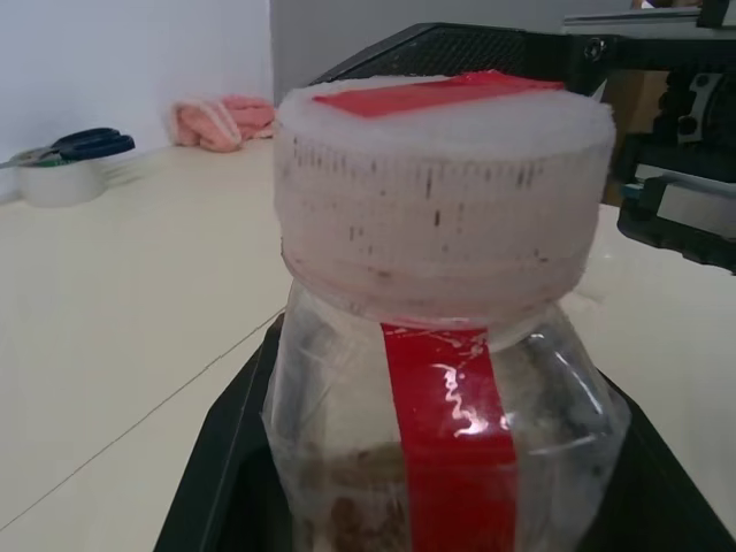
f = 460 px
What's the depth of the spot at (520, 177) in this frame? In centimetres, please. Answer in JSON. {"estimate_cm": 6.0}
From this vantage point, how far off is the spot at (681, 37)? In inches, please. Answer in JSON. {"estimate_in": 3.8}
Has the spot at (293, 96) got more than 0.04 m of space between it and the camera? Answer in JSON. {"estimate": true}
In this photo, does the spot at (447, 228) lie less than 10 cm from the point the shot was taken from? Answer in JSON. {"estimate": true}
